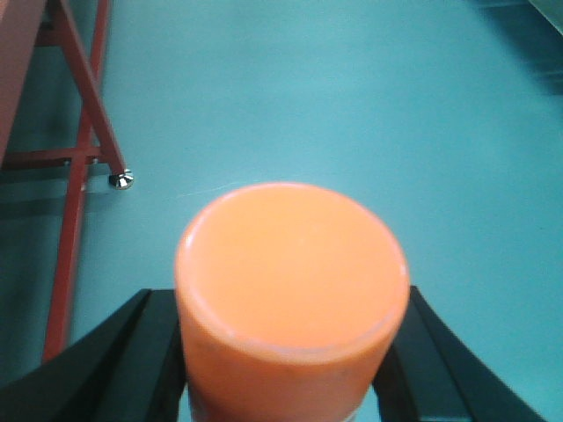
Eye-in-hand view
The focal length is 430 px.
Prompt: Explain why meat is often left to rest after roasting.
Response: Resting lets the juices settle back through the meat, so less runs out when it is carved.

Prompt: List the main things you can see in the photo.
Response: Orange rounded object, dark gripper fingers, red metal frame, blue-green floor

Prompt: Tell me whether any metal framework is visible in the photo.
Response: Yes, there is a metal frame on the left side.

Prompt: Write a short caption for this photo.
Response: A gripper's dark fingers flank a bright orange object above a smooth blue-green floor.

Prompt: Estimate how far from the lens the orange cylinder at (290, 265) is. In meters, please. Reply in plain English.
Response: Roughly 0.10m.

